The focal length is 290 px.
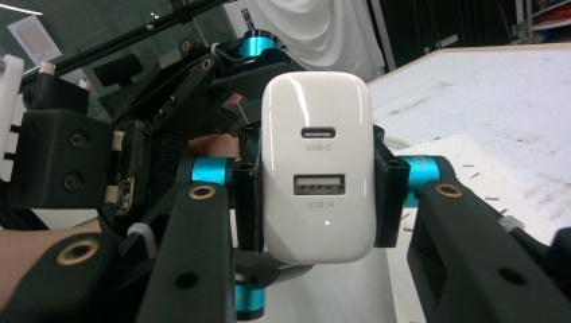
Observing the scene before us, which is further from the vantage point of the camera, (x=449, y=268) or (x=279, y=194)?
(x=279, y=194)

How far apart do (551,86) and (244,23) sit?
1579mm

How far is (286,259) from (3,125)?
4.66 inches

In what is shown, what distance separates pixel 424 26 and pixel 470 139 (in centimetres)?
115.1

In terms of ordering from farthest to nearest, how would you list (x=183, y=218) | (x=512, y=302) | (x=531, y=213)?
(x=531, y=213) > (x=183, y=218) > (x=512, y=302)

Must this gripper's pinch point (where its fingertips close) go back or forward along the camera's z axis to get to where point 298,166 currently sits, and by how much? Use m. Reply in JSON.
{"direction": "back", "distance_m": 0.019}

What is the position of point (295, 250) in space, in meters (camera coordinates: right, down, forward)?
(0.003, 0.028, 0.089)

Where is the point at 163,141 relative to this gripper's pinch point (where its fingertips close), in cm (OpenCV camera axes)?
(-7.2, -1.6, 4.0)

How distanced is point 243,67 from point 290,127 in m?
0.045

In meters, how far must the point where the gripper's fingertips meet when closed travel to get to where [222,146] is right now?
0.078

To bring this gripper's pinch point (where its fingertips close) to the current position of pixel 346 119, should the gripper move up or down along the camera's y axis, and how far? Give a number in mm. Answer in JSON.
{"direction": "up", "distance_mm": 20}

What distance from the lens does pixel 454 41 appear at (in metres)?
1.277

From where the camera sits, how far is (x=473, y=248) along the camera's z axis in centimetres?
5.7

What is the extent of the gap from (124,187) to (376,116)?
1.287 feet

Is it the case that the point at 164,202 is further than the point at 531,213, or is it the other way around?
the point at 531,213

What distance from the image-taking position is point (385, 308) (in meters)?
0.183

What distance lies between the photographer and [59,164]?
0.128 m

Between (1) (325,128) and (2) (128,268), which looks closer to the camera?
(2) (128,268)

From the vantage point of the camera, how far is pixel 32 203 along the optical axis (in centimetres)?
12.1

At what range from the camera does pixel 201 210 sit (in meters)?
0.070

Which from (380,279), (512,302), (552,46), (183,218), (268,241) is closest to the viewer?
(512,302)

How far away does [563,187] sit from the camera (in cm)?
20.7

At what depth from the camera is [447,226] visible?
0.209 feet

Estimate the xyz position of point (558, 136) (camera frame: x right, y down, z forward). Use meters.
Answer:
(0.238, -0.021, 0.254)

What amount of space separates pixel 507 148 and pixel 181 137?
28.1cm

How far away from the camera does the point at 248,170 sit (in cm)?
8.3

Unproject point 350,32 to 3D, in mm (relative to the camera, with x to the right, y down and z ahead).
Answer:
(384, -751, 1713)
